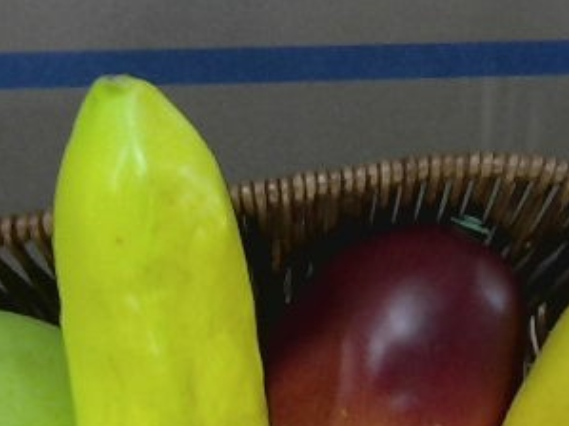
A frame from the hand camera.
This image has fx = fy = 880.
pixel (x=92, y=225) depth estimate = 18 centimetres
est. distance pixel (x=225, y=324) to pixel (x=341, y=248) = 5 centimetres
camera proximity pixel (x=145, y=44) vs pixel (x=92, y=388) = pixel (x=92, y=388)
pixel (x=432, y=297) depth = 20 centimetres
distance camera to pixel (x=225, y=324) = 18 centimetres
